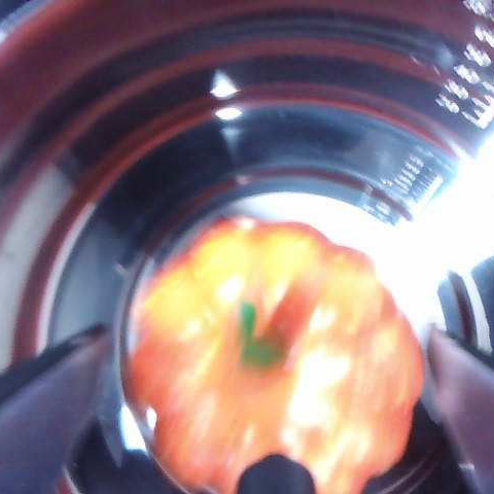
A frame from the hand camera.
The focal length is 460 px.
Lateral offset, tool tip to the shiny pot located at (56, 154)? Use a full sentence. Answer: The horizontal offset in the image from the tool tip to the shiny pot located at (56, 154) is 7.8 cm to the left.
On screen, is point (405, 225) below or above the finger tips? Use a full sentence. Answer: In the shot, point (405, 225) is above the finger tips.
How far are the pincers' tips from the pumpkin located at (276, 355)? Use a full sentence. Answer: The pumpkin located at (276, 355) lies roughly 2.2 cm from the fingertips.
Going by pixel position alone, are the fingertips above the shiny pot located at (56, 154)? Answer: No.
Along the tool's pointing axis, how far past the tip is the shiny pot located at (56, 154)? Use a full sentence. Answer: The shiny pot located at (56, 154) lies ahead of the gripper tips, along the gripper axis, by 5.8 cm.
